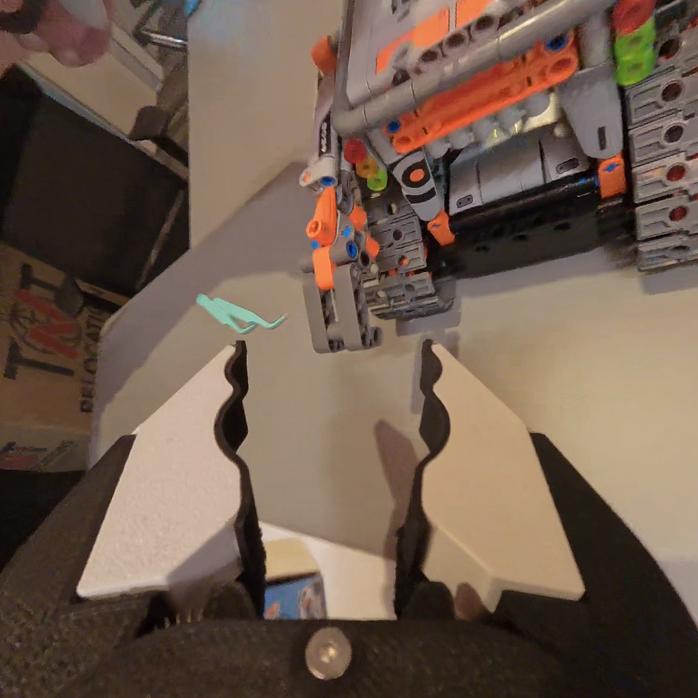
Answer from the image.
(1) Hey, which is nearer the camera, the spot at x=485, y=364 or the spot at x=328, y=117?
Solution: the spot at x=328, y=117
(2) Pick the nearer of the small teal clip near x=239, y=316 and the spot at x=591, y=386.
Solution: the spot at x=591, y=386
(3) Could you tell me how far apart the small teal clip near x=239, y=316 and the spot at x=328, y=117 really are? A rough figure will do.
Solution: 8 in
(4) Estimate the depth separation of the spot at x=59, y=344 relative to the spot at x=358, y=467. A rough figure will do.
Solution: 70 in
